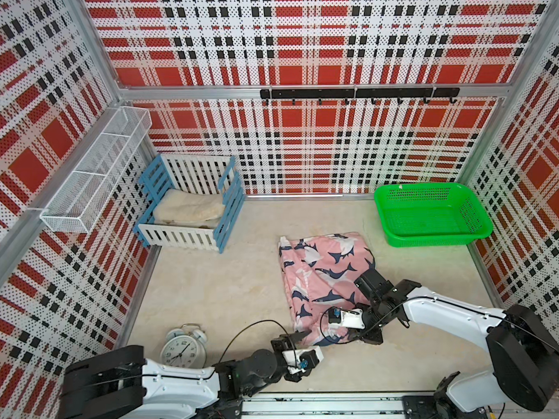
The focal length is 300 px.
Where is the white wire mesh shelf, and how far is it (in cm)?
(78, 201), 70.5 cm
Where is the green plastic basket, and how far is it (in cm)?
(428, 214), 119.5 cm
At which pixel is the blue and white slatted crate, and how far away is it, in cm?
(189, 199), 117.5 cm
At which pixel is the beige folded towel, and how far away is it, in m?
(174, 206), 1.140 m
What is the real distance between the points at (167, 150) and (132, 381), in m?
0.86
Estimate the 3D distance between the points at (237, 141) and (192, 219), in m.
0.33
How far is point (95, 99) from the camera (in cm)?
83.8
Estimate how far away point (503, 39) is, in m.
0.82
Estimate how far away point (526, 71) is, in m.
0.85
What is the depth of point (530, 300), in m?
0.87
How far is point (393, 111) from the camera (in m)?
1.00
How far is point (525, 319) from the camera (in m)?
0.46
